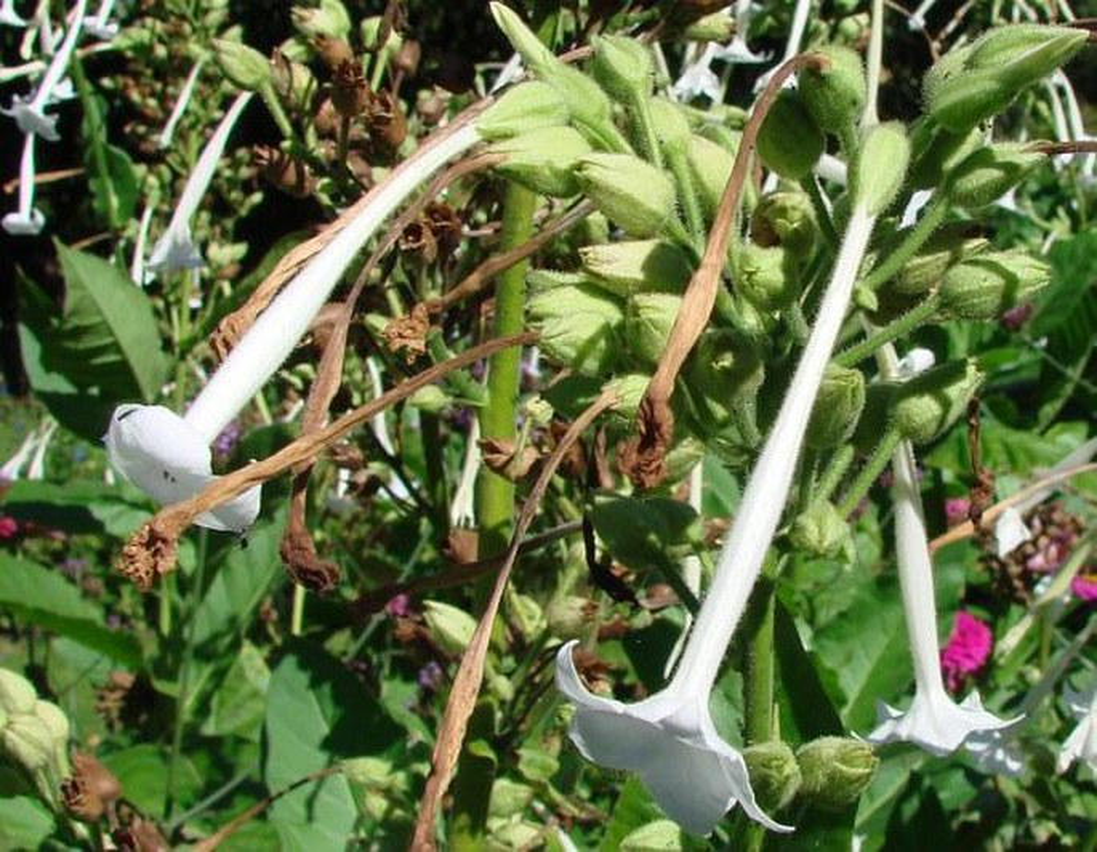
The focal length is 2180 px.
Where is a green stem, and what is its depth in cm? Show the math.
Location: (505, 375)
Endpoints: (489, 554), (518, 186)
Size in pixels = √((518 - 489)² + (554 - 186)²) = 369 px
Real size ≈ 6.9 cm
Distance from the camera = focal length × real size / size in pixels = 2180 × 6.9 / 369 = 40.8 cm
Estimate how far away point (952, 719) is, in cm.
33.3
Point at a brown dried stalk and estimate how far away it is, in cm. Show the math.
Location: (481, 641)
Endpoints: (410, 846), (602, 391)
Size in pixels = √((602 - 410)² + (846 - 391)²) = 494 px
Real size ≈ 6.6 cm
Distance from the camera = focal length × real size / size in pixels = 2180 × 6.6 / 494 = 29.1 cm
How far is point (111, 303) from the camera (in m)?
0.630
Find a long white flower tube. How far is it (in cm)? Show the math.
Location: (681, 705)
Endpoints: (652, 791), (863, 210)
Size in pixels = √((863 - 652)² + (791 - 210)²) = 618 px
Real size ≈ 7.9 cm
Distance from the camera = focal length × real size / size in pixels = 2180 × 7.9 / 618 = 27.9 cm
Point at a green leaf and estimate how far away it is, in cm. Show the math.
Location: (317, 745)
Endpoints: (314, 851), (321, 649)
Size in pixels = √((321 - 314)² + (851 - 649)²) = 202 px
Real size ≈ 4.3 cm
Distance from the camera = focal length × real size / size in pixels = 2180 × 4.3 / 202 = 46.4 cm
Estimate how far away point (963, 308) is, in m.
0.326
